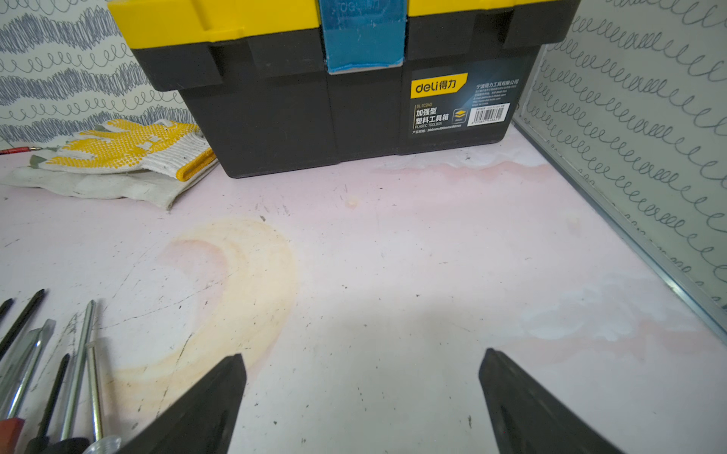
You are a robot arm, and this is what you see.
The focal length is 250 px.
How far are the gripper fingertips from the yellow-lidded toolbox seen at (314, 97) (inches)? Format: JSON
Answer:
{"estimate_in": 8.5}
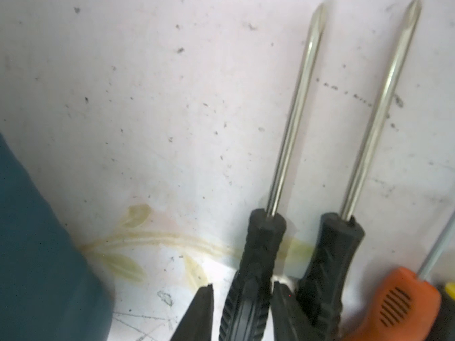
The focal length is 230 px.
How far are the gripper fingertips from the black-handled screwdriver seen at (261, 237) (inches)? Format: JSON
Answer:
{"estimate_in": 1.0}
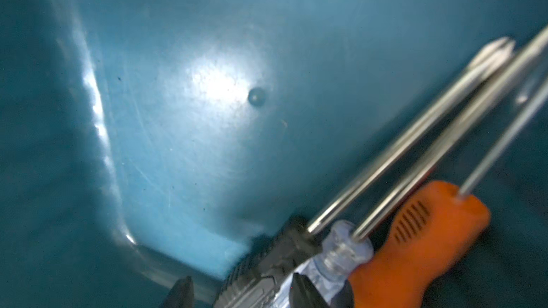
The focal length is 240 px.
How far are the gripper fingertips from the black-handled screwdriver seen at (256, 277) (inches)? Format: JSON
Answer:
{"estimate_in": 0.6}
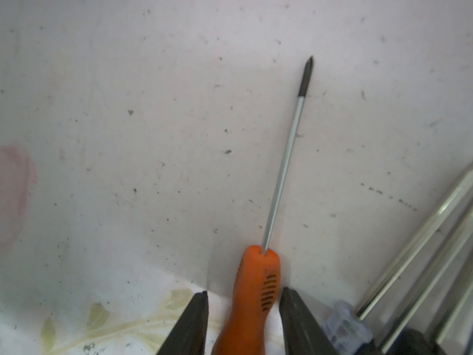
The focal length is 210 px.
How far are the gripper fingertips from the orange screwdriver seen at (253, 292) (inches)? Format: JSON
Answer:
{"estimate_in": 0.5}
